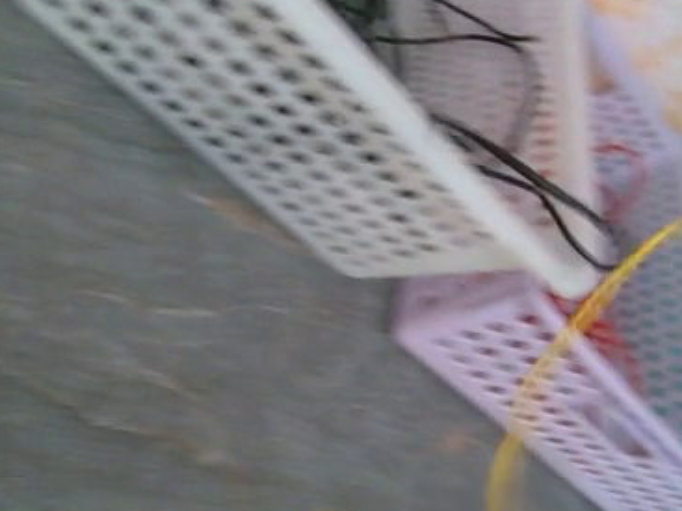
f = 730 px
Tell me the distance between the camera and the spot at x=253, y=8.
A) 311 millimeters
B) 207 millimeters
B
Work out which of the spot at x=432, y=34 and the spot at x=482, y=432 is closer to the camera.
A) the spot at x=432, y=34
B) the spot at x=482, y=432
B
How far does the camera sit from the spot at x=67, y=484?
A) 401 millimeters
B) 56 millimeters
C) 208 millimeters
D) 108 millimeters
C
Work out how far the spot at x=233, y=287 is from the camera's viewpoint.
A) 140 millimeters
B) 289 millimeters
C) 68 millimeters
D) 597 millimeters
B
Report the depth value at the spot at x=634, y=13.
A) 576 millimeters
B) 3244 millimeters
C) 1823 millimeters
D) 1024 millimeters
A
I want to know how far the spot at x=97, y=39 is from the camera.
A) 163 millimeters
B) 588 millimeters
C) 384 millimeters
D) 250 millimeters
D
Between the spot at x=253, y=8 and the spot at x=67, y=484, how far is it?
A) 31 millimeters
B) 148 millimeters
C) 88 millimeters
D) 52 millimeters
B
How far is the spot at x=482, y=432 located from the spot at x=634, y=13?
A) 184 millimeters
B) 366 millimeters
B
